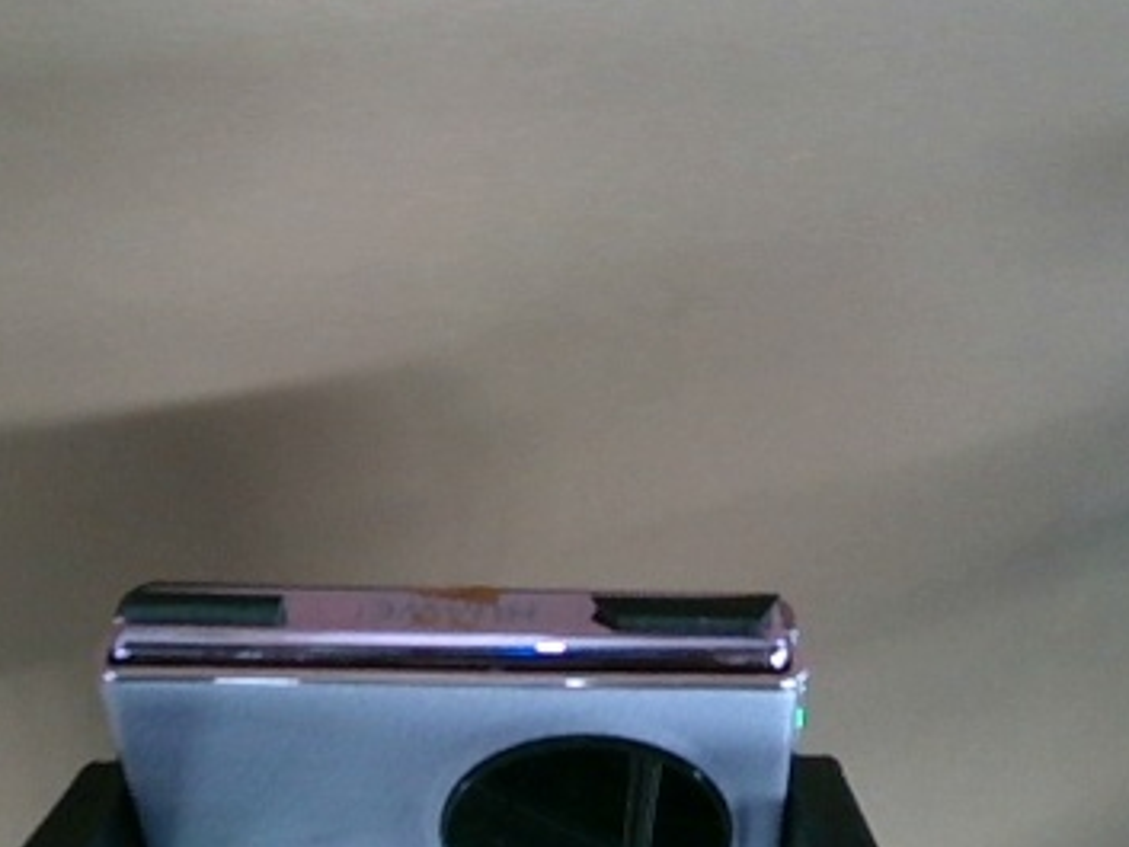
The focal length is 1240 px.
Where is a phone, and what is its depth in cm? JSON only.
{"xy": [465, 826], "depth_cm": 13.6}
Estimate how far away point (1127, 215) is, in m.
0.267
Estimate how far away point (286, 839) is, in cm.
13.9
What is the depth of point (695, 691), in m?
0.125
